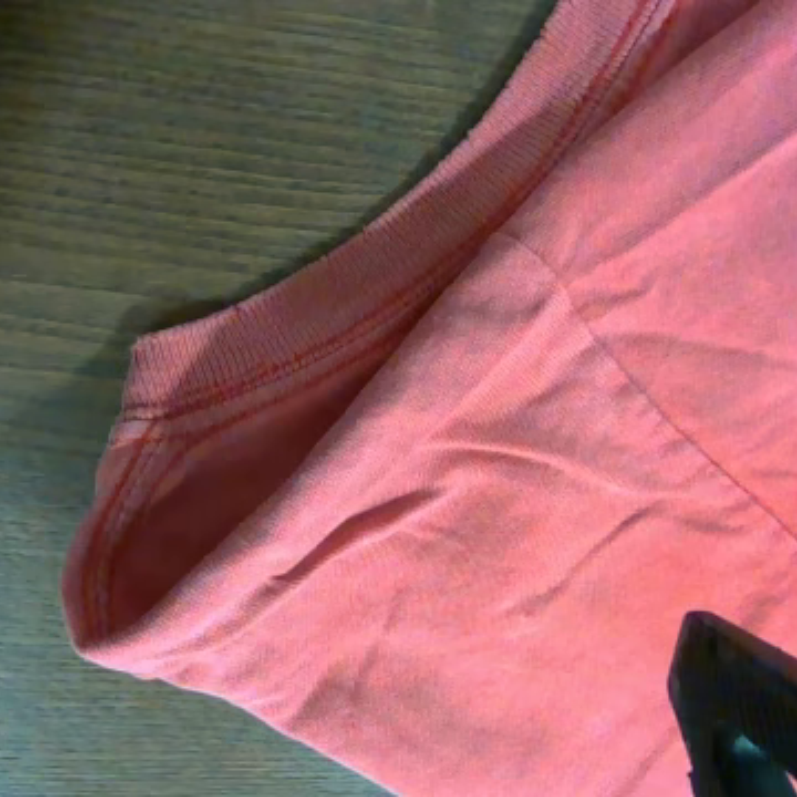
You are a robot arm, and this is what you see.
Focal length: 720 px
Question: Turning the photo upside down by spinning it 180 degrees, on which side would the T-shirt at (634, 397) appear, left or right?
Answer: Left.

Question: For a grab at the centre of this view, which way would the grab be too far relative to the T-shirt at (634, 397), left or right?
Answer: Left.

